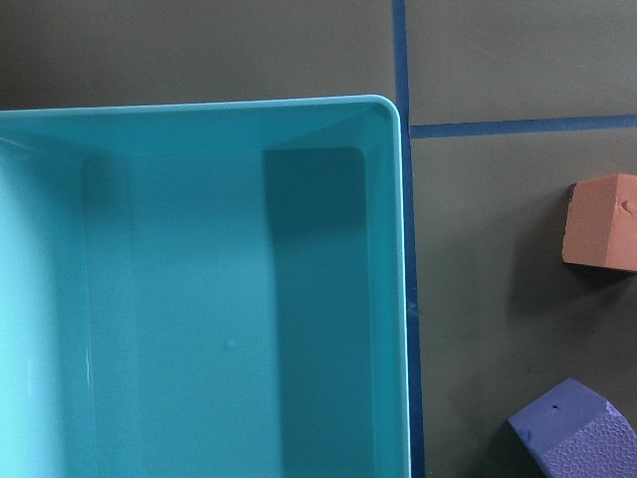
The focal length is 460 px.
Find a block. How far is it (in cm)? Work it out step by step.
Position in the image: (600, 236)
Endpoints: (599, 178), (599, 266)
Size in pixels = 266 − 178 = 88 px
True size ≈ 6.3 cm
Depth = focal length × true size / size in pixels = 460 × 6.3 / 88 = 32.9 cm
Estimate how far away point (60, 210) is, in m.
0.346
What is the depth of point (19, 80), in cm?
36.5
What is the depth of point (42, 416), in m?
0.328
